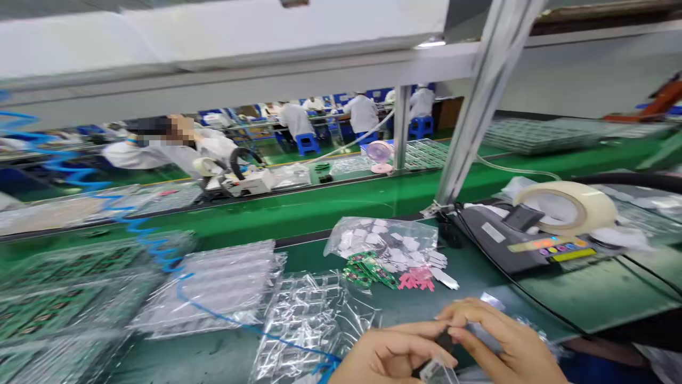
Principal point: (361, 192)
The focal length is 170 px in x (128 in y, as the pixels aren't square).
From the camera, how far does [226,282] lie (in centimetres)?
37.5

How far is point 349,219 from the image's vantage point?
54.2 cm

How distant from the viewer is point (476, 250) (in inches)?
17.48

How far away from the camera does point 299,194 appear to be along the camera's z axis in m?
0.87

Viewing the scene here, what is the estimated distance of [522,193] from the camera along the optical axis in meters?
0.33

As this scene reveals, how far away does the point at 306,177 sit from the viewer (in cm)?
86.6

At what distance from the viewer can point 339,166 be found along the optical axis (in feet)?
3.19

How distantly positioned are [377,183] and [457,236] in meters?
0.50

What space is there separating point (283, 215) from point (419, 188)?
753 mm

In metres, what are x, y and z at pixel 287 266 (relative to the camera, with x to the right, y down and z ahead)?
(-0.297, 0.394, 0.675)

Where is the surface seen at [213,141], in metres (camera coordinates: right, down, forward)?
(-0.850, -0.389, 0.966)

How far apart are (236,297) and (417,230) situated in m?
0.46

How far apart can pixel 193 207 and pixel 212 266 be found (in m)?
0.56

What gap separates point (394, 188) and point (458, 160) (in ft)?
1.72

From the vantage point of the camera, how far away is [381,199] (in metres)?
0.95

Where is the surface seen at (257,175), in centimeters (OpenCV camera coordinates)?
(-46.3, -10.3, 75.1)

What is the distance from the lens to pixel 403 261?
1.332 feet
